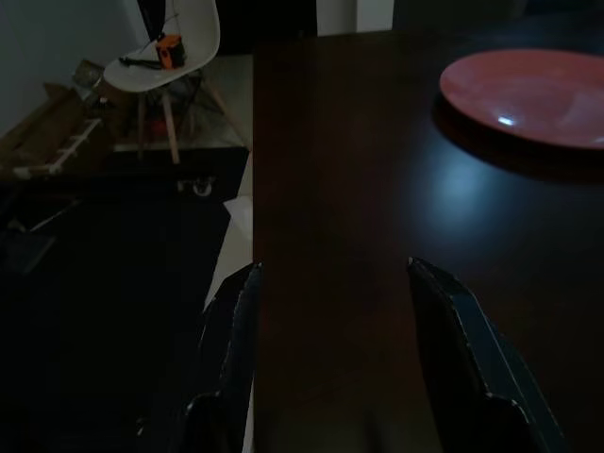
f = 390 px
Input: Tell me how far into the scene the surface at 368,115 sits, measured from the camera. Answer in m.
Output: Around 0.380 meters.
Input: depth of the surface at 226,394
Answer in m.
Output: Around 0.066 meters.
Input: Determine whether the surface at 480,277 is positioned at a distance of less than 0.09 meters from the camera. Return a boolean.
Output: False
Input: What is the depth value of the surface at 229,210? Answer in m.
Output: Around 1.271 meters.
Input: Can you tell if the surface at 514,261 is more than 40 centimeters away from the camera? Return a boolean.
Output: False
